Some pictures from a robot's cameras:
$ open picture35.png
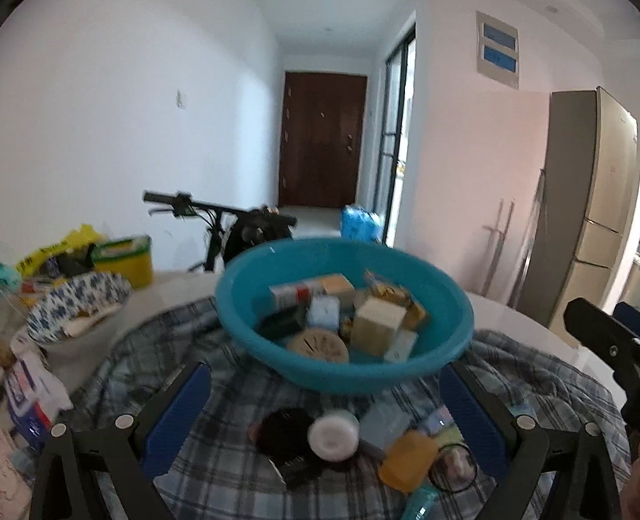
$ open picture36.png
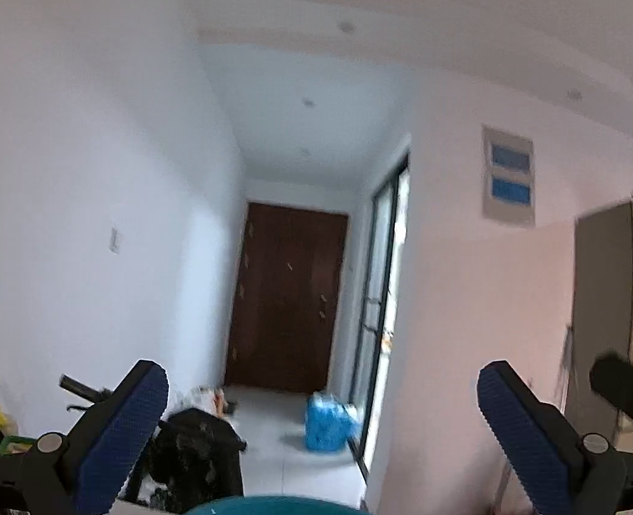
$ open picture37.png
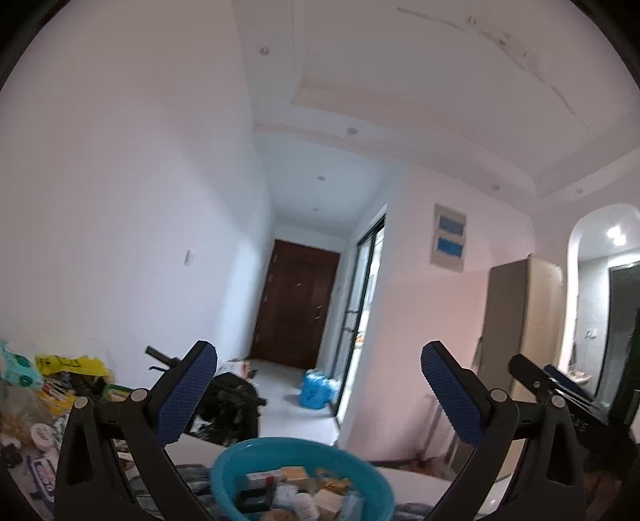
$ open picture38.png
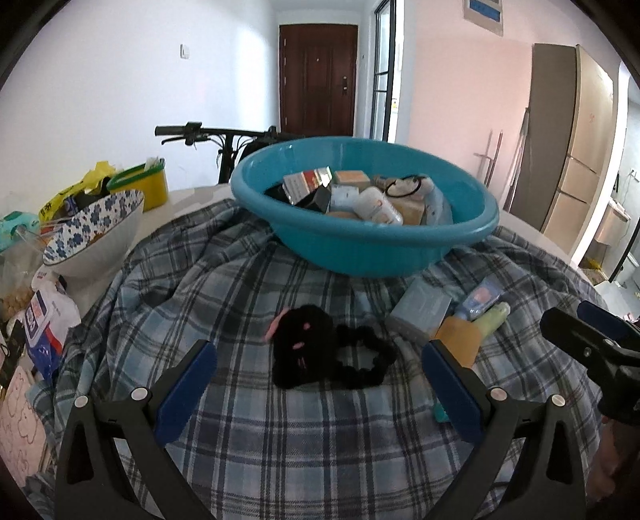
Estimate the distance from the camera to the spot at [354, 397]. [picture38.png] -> about 0.171 meters
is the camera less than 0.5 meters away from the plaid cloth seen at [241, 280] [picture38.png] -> yes
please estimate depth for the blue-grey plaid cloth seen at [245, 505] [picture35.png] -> about 0.164 meters
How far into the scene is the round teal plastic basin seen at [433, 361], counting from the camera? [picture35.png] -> about 0.231 meters
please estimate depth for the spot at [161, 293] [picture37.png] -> about 1.070 meters
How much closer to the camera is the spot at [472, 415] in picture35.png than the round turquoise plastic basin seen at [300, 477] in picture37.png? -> 0.329 meters
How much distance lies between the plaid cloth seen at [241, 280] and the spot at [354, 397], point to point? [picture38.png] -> about 0.151 meters
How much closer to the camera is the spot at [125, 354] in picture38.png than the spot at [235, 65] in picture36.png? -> 1.872 meters
